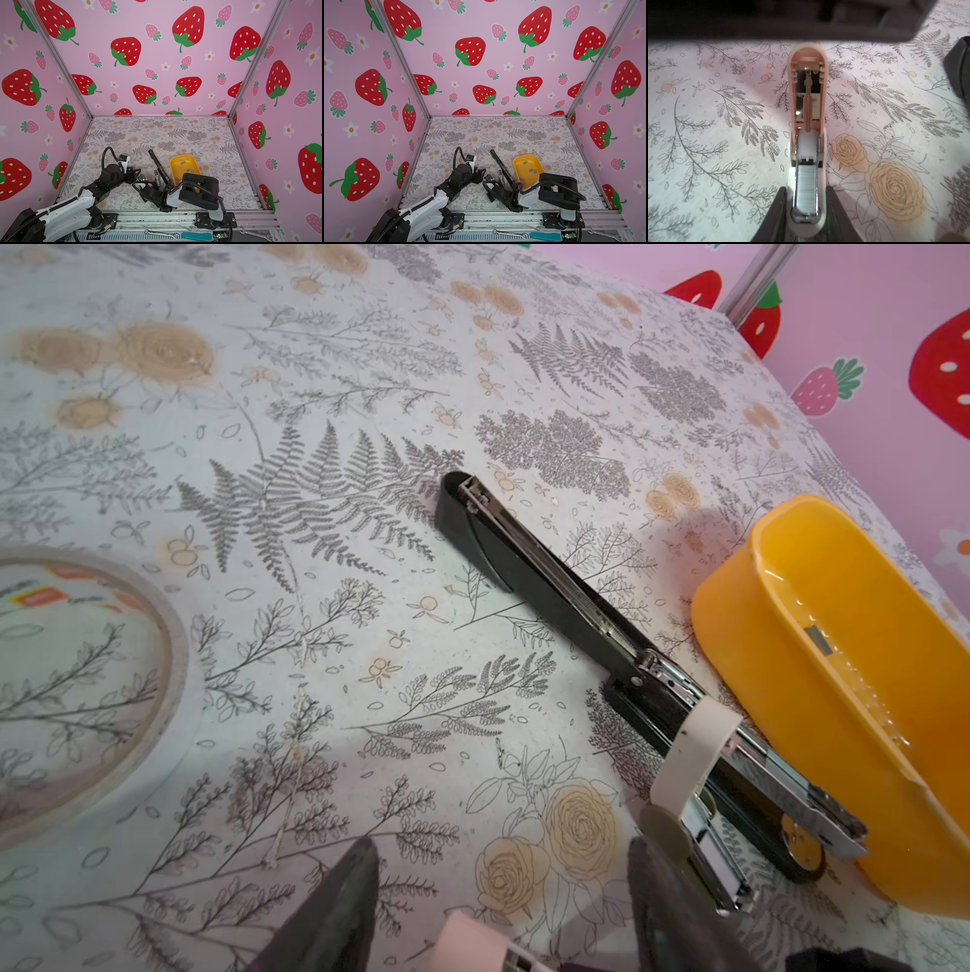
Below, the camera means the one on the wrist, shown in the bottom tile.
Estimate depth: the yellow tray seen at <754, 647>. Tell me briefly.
230 mm, roughly.
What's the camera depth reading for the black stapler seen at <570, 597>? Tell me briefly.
Roughly 216 mm.
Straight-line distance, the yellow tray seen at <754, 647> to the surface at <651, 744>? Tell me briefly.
About 82 mm apart.
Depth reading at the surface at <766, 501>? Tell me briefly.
407 mm.
